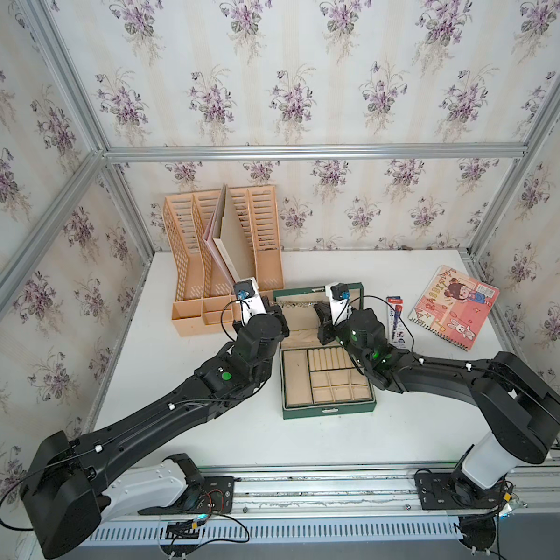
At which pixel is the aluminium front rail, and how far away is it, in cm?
(287, 492), 76.2 cm
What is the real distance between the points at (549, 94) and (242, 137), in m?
0.81
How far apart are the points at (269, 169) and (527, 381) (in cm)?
85.6
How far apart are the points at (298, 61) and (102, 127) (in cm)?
55.1
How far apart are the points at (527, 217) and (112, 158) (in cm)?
122.0
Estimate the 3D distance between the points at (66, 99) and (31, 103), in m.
0.11
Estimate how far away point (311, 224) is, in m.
1.19
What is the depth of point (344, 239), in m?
1.24
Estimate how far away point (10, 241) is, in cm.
69.9
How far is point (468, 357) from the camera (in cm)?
97.3
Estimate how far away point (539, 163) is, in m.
0.96
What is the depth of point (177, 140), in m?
0.97
